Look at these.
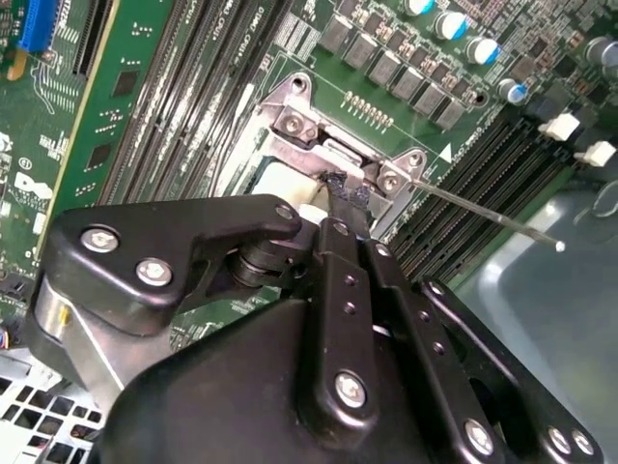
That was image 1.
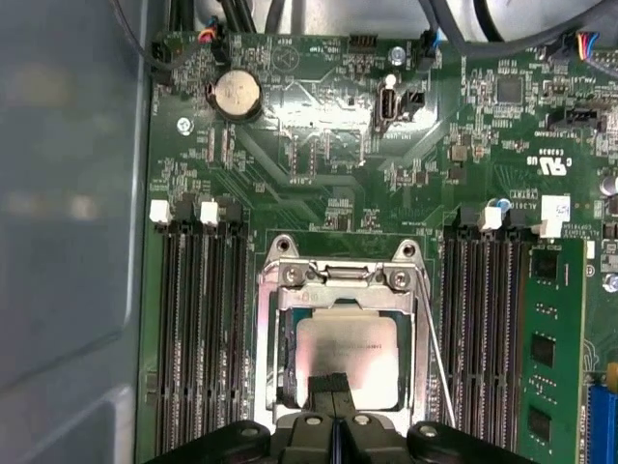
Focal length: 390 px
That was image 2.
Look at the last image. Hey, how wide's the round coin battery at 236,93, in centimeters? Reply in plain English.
Best guess: 2.5cm.

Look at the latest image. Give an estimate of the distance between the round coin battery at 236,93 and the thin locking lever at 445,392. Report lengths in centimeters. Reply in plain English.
Close to 15.9cm.

